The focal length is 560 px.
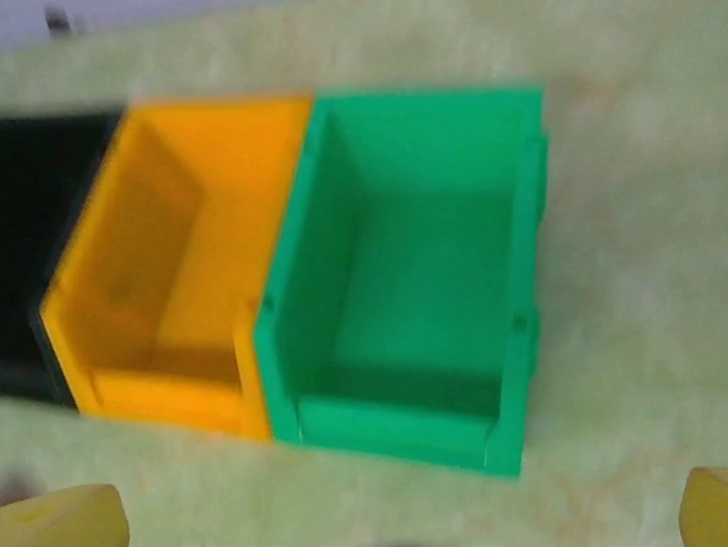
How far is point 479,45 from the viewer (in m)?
0.39

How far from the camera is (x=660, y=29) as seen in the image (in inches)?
14.05

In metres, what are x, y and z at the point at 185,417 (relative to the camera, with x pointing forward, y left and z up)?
(0.299, 0.094, -0.076)

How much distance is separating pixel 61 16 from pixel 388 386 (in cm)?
51.2

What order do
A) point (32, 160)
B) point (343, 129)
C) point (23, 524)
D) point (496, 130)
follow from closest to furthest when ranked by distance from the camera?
point (23, 524)
point (496, 130)
point (343, 129)
point (32, 160)

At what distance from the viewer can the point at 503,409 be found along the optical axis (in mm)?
230

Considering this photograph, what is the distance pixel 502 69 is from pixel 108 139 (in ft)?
0.84

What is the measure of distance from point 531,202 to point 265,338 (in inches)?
5.21

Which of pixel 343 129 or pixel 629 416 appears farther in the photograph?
pixel 343 129

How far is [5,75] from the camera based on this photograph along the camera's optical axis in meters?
0.54

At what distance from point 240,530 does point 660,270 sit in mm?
265

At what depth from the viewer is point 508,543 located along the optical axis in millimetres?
260

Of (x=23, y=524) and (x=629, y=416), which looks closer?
(x=23, y=524)

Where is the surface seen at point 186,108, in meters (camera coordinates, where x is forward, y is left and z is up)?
(0.332, 0.103, 0.096)

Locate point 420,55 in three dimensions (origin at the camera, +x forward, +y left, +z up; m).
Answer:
(0.406, -0.041, 0.157)

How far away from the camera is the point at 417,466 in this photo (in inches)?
11.30

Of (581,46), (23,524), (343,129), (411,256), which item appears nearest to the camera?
(23,524)

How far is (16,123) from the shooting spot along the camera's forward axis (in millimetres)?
377

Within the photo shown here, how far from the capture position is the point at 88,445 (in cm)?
34.8

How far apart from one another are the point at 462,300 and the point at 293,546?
0.16 m

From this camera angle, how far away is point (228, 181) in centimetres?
38.3

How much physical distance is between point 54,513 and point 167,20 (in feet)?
1.69
